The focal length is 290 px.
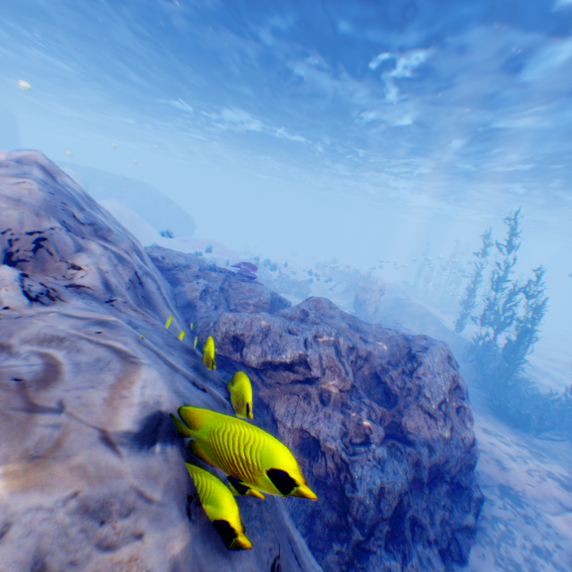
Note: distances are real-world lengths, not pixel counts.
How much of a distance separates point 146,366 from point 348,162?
30.7 m

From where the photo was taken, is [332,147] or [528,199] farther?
[528,199]

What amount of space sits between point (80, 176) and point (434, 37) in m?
30.5

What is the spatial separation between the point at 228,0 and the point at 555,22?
1048 cm

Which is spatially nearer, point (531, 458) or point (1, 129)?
point (531, 458)

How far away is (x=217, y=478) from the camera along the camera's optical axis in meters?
1.58

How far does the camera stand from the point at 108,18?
13.2 metres

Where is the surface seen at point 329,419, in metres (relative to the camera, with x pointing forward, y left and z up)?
(5.03, -0.76, -2.35)

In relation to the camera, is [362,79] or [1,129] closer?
[362,79]

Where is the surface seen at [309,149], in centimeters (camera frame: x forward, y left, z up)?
(2742, -227, 1307)

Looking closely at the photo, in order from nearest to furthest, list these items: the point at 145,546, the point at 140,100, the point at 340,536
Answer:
the point at 145,546 < the point at 340,536 < the point at 140,100

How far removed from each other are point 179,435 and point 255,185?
72.7 m

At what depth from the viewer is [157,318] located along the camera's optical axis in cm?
443

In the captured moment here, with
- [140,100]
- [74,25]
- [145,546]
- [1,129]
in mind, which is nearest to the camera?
[145,546]

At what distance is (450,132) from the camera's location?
1697cm

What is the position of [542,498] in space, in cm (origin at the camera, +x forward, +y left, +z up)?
(621, -558, -461)

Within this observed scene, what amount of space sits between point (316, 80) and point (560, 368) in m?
24.3

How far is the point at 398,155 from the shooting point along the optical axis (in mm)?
23141

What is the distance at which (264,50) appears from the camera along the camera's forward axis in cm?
1295

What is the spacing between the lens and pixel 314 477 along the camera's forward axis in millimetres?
4789

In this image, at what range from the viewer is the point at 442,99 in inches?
537

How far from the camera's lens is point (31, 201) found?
3664 millimetres

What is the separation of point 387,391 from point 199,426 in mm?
5475
